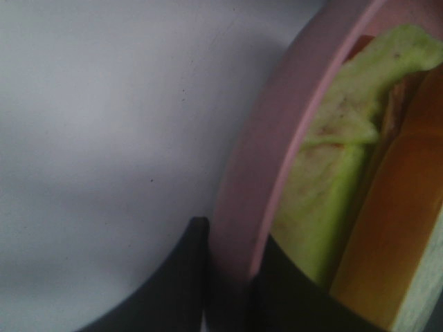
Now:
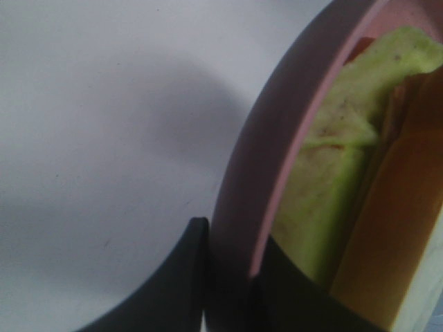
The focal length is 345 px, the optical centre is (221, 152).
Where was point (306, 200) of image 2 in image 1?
moved
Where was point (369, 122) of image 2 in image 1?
moved
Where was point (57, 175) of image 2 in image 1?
out of view
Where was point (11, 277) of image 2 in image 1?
out of view
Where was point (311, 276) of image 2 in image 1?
moved
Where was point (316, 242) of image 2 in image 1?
moved
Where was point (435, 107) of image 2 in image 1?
moved
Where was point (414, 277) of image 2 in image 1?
moved
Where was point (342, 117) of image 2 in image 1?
moved
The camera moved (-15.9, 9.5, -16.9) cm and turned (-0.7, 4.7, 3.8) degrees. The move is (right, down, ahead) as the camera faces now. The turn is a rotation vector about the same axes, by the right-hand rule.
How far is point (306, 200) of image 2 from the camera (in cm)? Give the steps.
Same point in image 1: it moved, so can't triangulate
Depth ≈ 11.1 cm
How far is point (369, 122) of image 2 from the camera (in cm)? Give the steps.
Same point in image 1: it moved, so can't triangulate
Depth ≈ 11.2 cm
